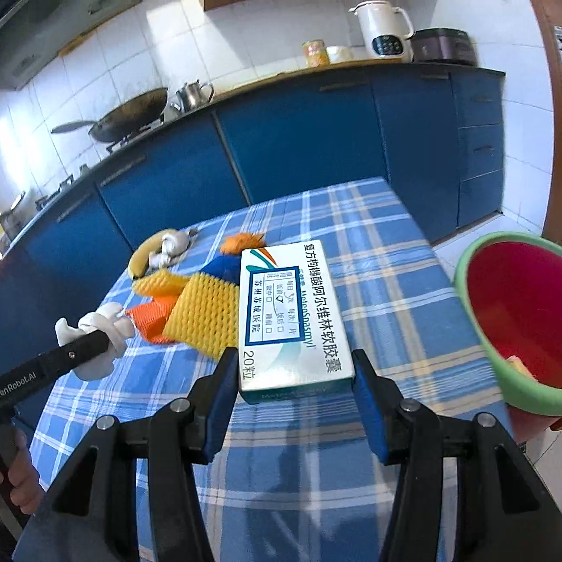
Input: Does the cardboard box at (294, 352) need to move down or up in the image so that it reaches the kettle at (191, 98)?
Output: up
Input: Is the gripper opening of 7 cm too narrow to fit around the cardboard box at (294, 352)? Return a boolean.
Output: false
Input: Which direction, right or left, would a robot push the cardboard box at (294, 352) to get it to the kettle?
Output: left
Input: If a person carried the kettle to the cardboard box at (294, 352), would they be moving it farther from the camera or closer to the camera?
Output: closer
